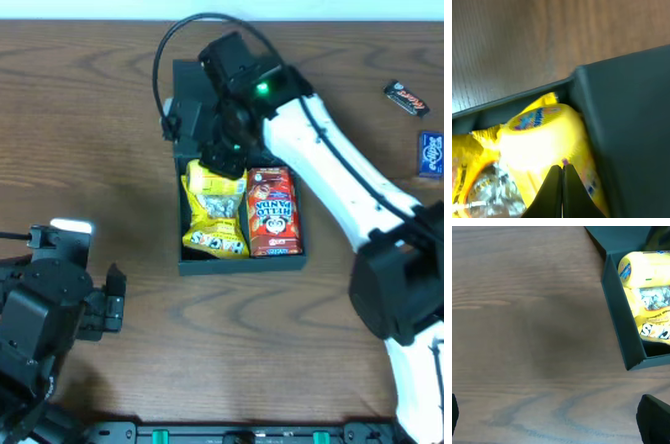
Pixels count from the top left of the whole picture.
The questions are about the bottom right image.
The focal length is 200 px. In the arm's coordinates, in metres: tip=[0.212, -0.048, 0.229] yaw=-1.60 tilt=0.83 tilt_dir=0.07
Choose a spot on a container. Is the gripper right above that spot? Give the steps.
Container: at (617, 316)
Going straight down, the gripper lands at: (561, 409)
Error right in the image ~ 0.100 m
Error up in the image ~ 0.148 m
Image right, in the arm's axes = (cos(yaw), sin(yaw)) = (cos(-1.60), sin(-1.60)) = (-0.029, -1.000)
Image up, in the arm's axes = (-sin(yaw), cos(yaw)) = (1.000, -0.029)
Move = error right * image right + error up * image up = 0.100 * (-0.029, -1.000) + 0.148 * (1.000, -0.029) = (0.145, -0.104) m
Target = tip + move = (0.212, -0.048) + (0.145, -0.104) = (0.357, -0.152) m
Length of the move = sqrt(0.145**2 + (-0.104)**2) = 0.178 m
Lined up (within 0.02 m)? 0.178 >= 0.02, so no
